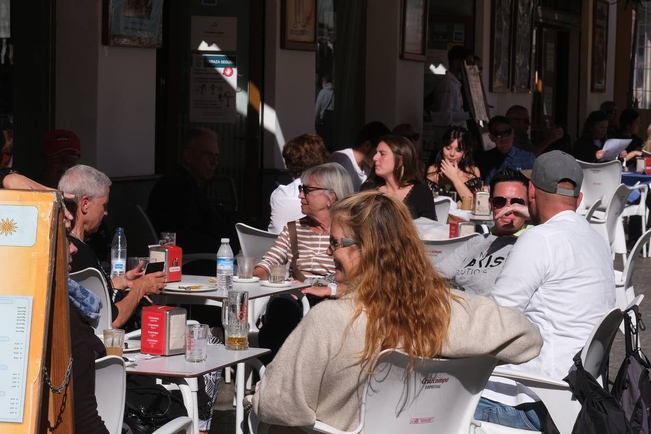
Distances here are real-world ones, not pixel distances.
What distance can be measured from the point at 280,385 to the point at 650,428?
71.4 inches

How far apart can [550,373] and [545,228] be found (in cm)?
58

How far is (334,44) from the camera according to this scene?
69.9 ft

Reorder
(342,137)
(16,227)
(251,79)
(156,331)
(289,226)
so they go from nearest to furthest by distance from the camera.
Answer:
(16,227)
(156,331)
(289,226)
(251,79)
(342,137)

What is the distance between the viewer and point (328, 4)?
20.6 metres

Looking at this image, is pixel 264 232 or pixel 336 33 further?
pixel 336 33

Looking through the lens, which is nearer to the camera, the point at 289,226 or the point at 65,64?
the point at 289,226

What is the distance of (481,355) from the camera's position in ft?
19.6

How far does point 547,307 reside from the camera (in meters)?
7.70

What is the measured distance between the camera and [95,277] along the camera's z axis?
27.1 ft

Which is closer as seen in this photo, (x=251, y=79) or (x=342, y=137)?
(x=251, y=79)

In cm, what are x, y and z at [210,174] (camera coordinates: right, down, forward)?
(-83, -31, 1418)

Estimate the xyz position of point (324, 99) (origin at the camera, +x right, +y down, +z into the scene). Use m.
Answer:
(-0.01, -1.25, 20.87)

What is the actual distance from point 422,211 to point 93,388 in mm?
7352

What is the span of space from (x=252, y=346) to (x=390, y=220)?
14.3 feet

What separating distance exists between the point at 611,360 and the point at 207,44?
627 centimetres

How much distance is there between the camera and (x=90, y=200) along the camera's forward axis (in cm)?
929

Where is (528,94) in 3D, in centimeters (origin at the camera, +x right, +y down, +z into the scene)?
(319, -192, 3080)

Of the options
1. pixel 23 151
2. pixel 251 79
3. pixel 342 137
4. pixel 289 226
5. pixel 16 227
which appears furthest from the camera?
pixel 342 137

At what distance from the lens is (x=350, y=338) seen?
5770 millimetres

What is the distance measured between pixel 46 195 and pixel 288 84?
13.2m

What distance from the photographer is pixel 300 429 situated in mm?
6082

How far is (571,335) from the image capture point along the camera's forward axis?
303 inches
